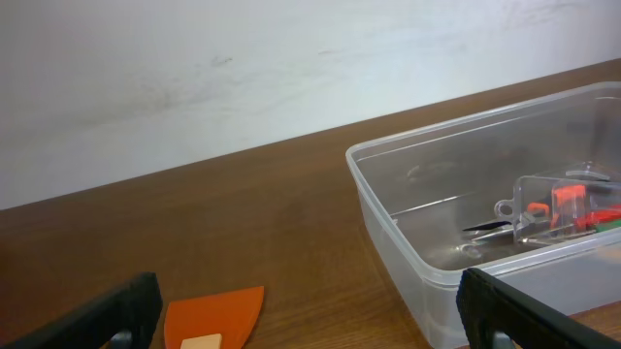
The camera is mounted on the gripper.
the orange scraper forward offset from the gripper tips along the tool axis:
13.4 cm.
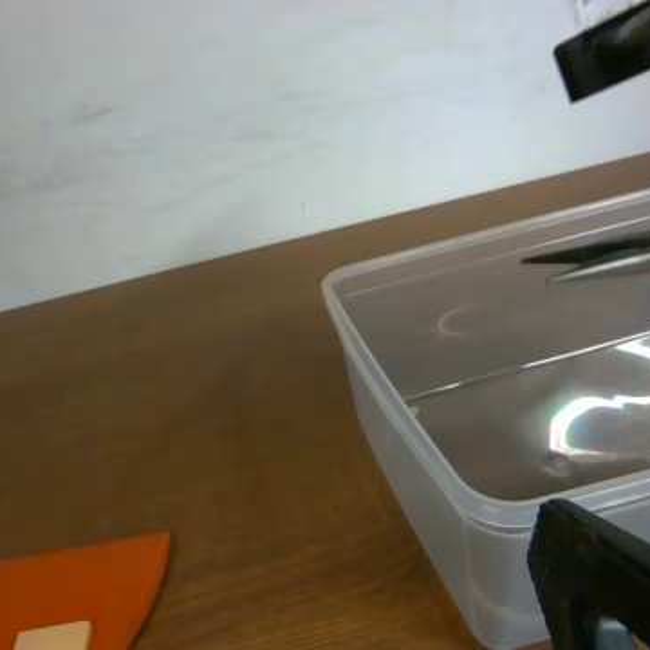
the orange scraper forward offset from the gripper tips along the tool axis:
13.4 cm.
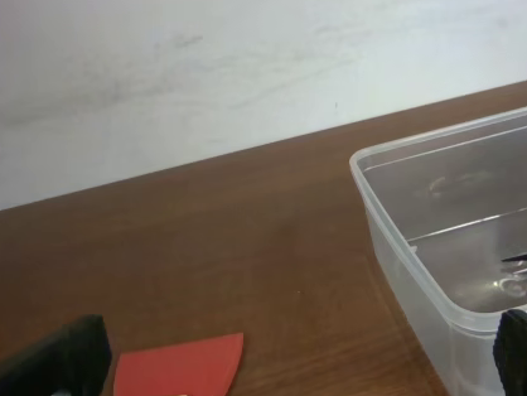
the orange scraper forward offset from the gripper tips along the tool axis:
13.4 cm.
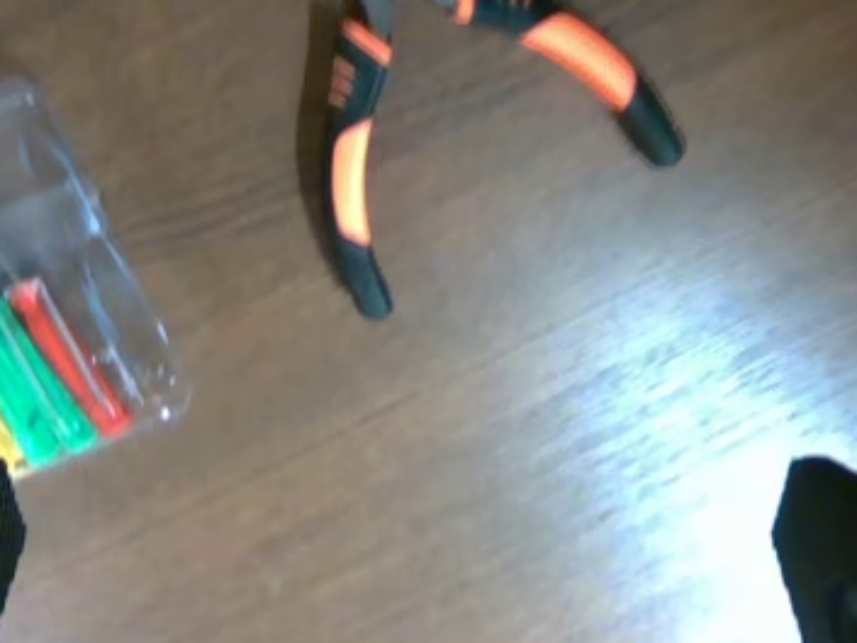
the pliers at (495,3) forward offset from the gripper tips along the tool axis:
16.0 cm.
